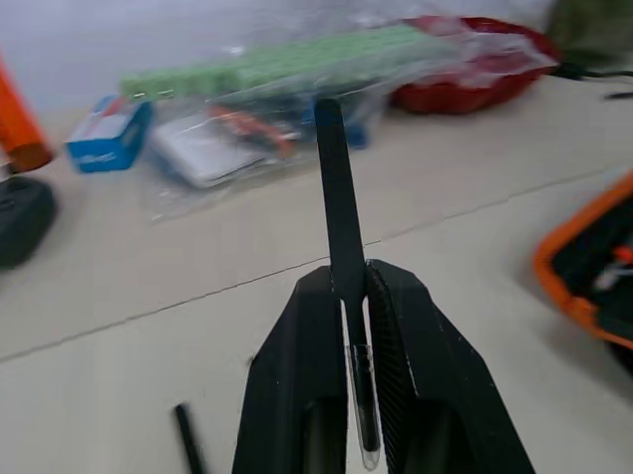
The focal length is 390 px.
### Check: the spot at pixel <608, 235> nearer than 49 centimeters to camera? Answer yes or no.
yes

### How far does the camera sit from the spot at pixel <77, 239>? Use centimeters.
~33.1 centimeters

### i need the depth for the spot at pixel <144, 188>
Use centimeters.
~37.3 centimeters

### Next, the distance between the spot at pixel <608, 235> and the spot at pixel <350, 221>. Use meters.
~0.211 meters

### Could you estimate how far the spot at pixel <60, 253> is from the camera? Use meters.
~0.319 meters

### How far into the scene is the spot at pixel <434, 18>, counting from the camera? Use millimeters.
~472 millimeters

